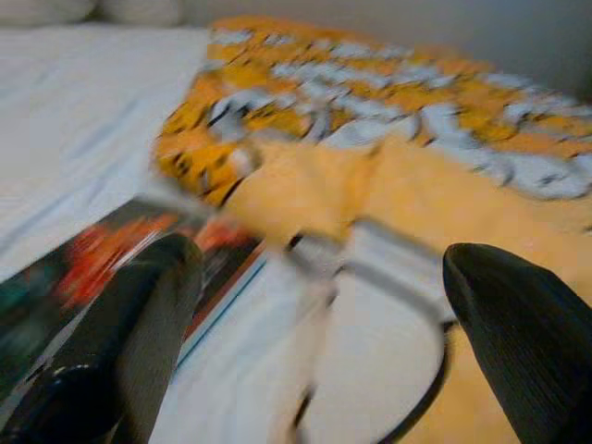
Quick one: depth of point (x=428, y=136)? 51.9 cm
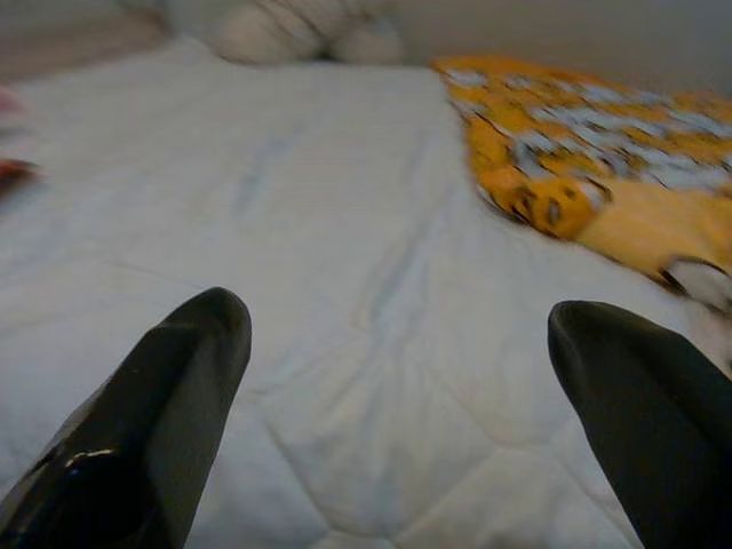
Quick one: depth of point (x=380, y=511)? 25.2 cm
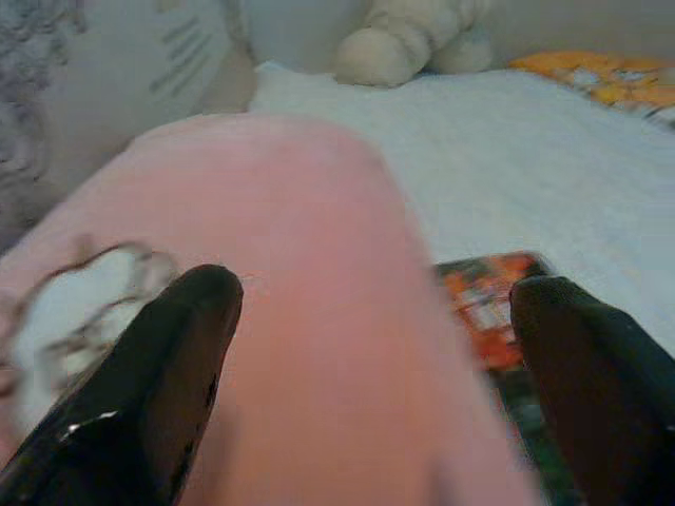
Quick one: depth of point (x=281, y=192)? 24.5 cm
